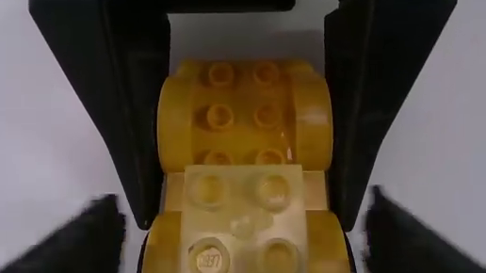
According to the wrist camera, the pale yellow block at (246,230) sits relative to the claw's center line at 0.1 inches down.
